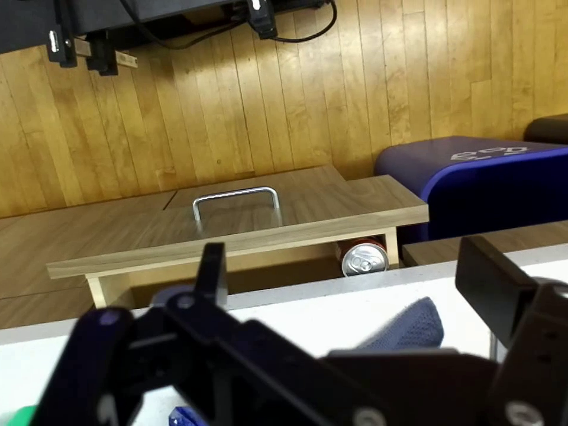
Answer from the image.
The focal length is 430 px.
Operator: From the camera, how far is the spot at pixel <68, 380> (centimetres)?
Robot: The camera is 8.6 cm from the spot at pixel <68, 380>.
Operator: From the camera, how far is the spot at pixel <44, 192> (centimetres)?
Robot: The camera is 127.6 cm from the spot at pixel <44, 192>.
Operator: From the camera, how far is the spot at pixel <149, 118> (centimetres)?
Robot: The camera is 122.4 cm from the spot at pixel <149, 118>.
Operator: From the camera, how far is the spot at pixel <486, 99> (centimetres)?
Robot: The camera is 125.8 cm from the spot at pixel <486, 99>.
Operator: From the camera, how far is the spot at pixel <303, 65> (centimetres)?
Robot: The camera is 120.0 cm from the spot at pixel <303, 65>.
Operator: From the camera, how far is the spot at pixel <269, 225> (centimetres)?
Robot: The camera is 49.7 cm from the spot at pixel <269, 225>.
